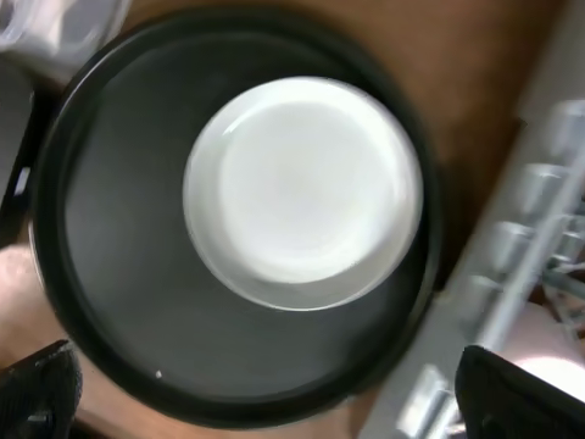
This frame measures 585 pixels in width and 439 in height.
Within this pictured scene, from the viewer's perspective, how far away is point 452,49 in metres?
0.320

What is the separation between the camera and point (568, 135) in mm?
251

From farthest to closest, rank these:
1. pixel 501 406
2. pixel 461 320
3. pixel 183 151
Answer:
pixel 183 151 → pixel 461 320 → pixel 501 406

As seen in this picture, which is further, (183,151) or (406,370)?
(183,151)

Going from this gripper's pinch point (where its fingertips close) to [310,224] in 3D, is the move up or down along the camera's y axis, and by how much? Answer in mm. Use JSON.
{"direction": "up", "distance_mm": 30}

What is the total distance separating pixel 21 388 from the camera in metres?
0.070

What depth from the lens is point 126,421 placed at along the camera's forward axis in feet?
1.256

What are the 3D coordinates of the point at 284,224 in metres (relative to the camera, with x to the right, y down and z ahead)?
(-0.008, 0.005, 0.342)

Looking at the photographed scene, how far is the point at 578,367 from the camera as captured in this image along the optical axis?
23.1 cm

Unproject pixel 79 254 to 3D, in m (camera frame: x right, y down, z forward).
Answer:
(-0.207, 0.034, 0.370)

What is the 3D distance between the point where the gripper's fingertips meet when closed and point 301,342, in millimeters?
270

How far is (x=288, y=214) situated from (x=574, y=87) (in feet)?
0.696

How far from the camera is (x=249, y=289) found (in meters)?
0.346

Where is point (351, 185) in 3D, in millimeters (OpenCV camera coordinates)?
(48, -28, 332)

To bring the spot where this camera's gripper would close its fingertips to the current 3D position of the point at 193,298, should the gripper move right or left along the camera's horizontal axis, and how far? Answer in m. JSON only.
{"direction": "left", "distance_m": 0.086}

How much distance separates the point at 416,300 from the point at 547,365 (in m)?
0.106

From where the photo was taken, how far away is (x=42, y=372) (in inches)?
3.02

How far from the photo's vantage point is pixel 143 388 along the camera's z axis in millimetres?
370

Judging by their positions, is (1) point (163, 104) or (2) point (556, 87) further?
(1) point (163, 104)

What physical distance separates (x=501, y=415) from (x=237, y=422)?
32.0 cm

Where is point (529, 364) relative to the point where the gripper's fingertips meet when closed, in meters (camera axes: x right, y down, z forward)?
(0.142, 0.048, 0.140)

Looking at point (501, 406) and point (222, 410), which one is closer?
point (501, 406)

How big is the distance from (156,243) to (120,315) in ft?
0.270

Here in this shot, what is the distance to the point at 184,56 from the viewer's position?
1.111 feet

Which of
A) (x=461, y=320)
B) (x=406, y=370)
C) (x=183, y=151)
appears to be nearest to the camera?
(x=461, y=320)

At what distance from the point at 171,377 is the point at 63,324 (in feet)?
0.371

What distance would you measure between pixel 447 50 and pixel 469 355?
0.293 meters
